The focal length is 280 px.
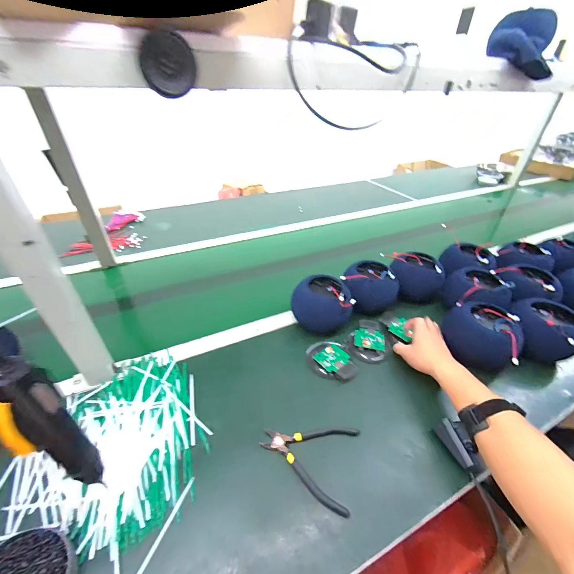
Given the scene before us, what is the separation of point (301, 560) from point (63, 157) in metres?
0.881

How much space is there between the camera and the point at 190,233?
42.37 inches

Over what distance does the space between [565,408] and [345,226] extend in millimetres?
778

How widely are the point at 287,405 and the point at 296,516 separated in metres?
0.172

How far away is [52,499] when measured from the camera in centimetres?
37.4

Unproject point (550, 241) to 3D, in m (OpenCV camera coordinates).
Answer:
(0.780, -0.136, 0.832)

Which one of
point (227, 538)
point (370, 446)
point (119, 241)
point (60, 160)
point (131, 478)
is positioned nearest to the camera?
point (227, 538)

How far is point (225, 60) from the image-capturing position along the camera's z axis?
0.373m

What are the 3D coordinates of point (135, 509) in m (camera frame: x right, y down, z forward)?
(-0.196, 0.289, 0.364)

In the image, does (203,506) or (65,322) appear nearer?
(203,506)

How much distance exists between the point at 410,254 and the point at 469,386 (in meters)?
0.375

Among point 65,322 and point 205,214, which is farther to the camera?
point 205,214

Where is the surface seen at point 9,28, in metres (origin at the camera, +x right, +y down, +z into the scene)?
(-0.279, -0.259, 0.282)

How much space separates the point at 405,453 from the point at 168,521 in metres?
0.370

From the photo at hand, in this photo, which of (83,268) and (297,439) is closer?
(297,439)

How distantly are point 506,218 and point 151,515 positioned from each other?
7.794ft

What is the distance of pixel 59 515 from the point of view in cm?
36.1

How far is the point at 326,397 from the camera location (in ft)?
1.756

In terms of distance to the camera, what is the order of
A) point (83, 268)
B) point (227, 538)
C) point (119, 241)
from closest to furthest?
point (227, 538) → point (83, 268) → point (119, 241)

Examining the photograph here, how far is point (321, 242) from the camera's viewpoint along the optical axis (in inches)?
43.80

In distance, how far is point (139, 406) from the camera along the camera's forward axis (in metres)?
0.469

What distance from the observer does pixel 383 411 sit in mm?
511

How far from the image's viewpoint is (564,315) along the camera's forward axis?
1.838 feet
